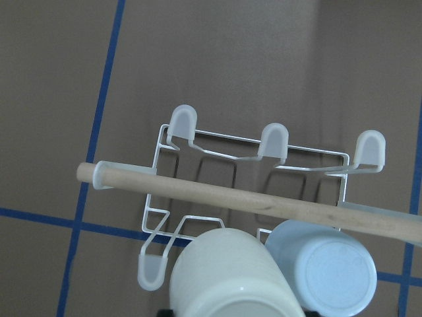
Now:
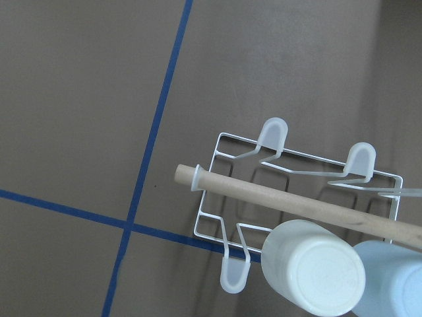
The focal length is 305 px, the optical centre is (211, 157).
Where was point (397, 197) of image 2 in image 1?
[345, 175]
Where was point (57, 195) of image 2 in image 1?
[3, 199]
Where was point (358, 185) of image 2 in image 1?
[306, 166]
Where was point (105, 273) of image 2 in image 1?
[57, 274]
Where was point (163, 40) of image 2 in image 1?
[100, 31]
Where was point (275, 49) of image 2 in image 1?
[215, 32]
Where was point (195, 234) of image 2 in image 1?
[143, 229]
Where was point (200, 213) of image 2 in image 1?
[146, 209]
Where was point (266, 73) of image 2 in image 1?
[207, 58]
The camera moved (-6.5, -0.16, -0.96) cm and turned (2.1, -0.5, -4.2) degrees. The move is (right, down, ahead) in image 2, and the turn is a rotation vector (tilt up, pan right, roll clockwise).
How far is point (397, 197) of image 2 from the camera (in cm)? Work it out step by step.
In image 1: (345, 175)
Lens distortion: small
Without the rotation = (345, 175) rotated by (-2.1, 0.5, 4.2) degrees = (347, 196)
Shift in x = 347 - 397 = -50 px
Pixels from centre = 347 - 211 = 136 px
Depth = (focal length * move right - pixels from centre * move ahead) / shift = (305 * (-6.5) - 136 * (-0.96)) / (-50) = (-1982.5 - (-130.56)) / (-50) = -1851.94 / (-50) = 37.0 cm
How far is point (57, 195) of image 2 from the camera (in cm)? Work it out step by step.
In image 1: (3, 199)
Lens distortion: small
Without the rotation = (3, 199) rotated by (-2.1, 0.5, 4.2) degrees = (3, 195)
Shift in x = 3 - 57 = -54 px
Pixels from centre = 3 - 211 = -208 px
Depth = (focal length * move right - pixels from centre * move ahead) / shift = (305 * (-6.5) - (-208) * (-0.96)) / (-54) = (-1982.5 - 199.68) / (-54) = -2182.18 / (-54) = 40.4 cm
